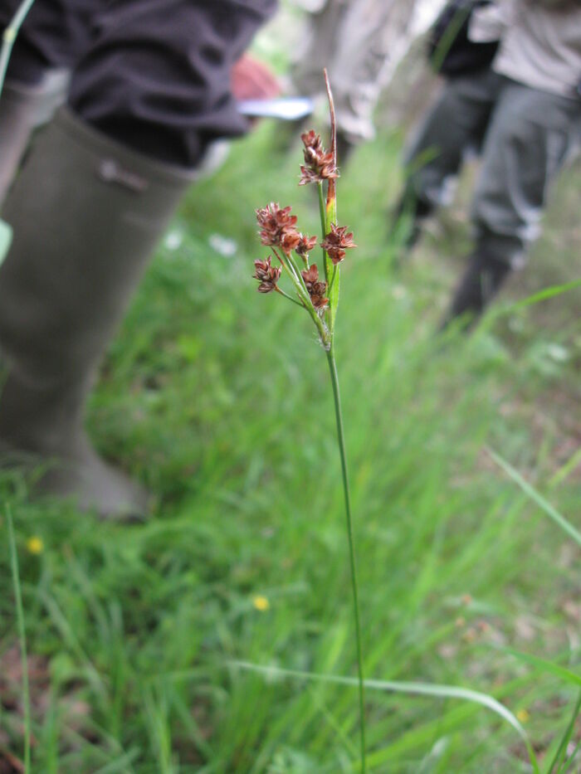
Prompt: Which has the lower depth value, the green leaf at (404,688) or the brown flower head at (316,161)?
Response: the brown flower head

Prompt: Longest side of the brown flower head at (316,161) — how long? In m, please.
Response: around 0.01 meters

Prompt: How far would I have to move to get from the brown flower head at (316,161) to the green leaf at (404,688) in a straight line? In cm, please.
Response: around 16 centimeters

